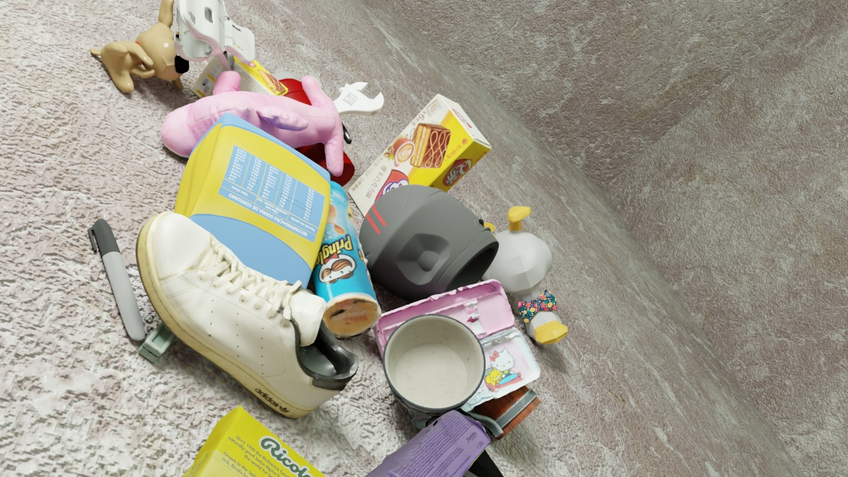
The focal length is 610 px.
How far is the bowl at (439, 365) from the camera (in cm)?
70.2
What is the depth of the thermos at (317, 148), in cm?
97.6
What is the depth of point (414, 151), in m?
0.96
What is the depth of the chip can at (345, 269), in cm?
79.0
